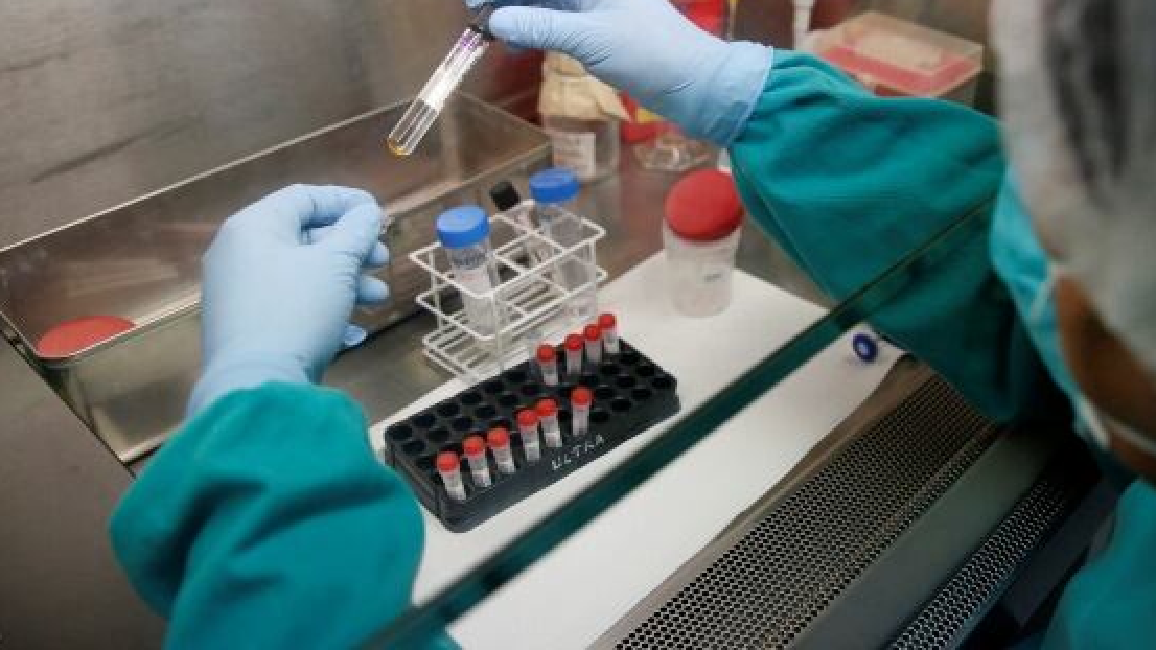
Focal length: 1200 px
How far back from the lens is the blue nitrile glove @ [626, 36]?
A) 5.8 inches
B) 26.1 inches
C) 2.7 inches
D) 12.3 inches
B)
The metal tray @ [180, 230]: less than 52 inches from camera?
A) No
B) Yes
B)
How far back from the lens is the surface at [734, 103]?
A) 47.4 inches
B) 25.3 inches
B)
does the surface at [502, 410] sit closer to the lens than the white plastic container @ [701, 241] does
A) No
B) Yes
B)
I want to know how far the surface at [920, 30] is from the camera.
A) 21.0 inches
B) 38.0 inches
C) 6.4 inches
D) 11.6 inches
B)
